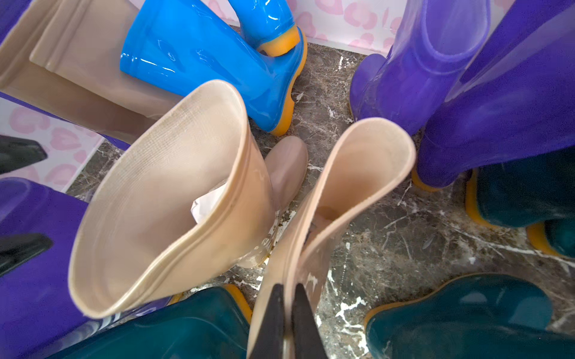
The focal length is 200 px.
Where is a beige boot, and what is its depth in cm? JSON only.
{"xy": [200, 142], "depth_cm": 17.2}
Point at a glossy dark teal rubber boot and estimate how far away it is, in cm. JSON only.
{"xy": [512, 310], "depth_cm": 25.1}
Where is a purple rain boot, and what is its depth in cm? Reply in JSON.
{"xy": [400, 87], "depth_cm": 18.7}
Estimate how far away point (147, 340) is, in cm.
21.6
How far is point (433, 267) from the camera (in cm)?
32.4
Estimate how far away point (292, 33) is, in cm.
36.6
